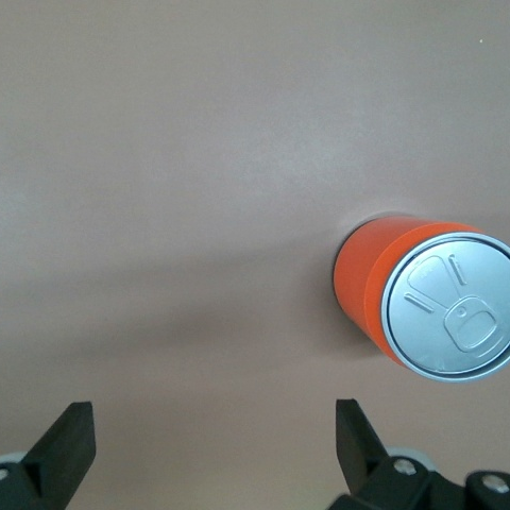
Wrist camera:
The gripper must shift which way to line up with the orange can at (438, 303), left or right?
A) right
B) left
Answer: A
How much farther forward along the gripper's axis is the orange can at (438, 303) than the fingertips?
A) 26.7 cm
B) 14.0 cm
Answer: A
